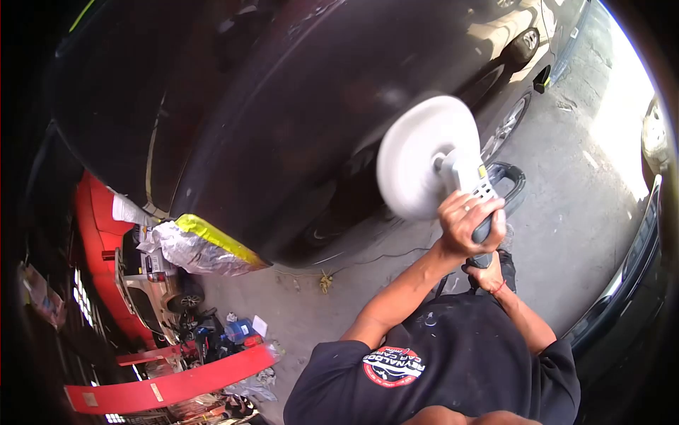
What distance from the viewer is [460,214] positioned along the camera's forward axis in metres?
0.26

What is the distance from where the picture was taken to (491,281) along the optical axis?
0.37 metres

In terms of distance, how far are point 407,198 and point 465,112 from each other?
0.661 feet

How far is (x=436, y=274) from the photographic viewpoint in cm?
32.1

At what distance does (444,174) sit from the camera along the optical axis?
1.036 ft

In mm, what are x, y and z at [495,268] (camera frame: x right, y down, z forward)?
(327, 112, 379)

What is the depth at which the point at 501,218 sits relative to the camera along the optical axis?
0.23m

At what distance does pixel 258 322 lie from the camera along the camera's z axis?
2.55m

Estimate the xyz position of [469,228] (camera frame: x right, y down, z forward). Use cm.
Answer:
(15.6, 1.4, 23.9)

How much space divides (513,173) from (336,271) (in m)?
1.51

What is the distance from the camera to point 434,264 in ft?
1.05

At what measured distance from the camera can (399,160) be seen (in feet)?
1.08

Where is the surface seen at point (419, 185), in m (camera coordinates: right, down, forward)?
(0.127, -0.053, 0.355)

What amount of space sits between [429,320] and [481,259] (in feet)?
0.53

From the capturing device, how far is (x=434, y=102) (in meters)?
0.29
